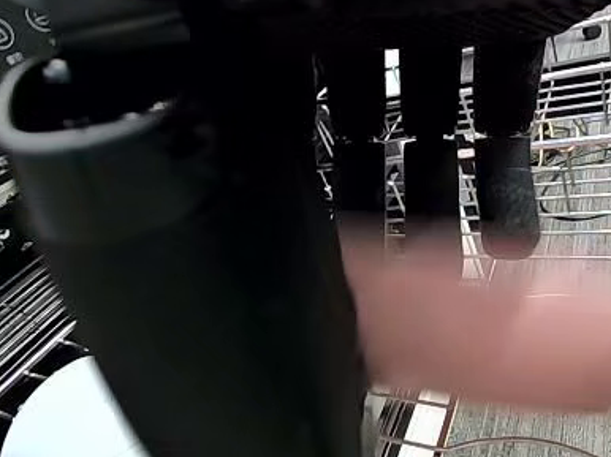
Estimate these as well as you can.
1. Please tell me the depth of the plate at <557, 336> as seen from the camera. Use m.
0.081
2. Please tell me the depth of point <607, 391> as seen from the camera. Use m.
0.079
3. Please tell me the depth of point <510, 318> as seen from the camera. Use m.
0.083
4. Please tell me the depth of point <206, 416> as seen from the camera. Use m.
0.075
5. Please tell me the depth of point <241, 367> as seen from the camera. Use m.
0.066
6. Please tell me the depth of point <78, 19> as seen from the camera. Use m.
0.056
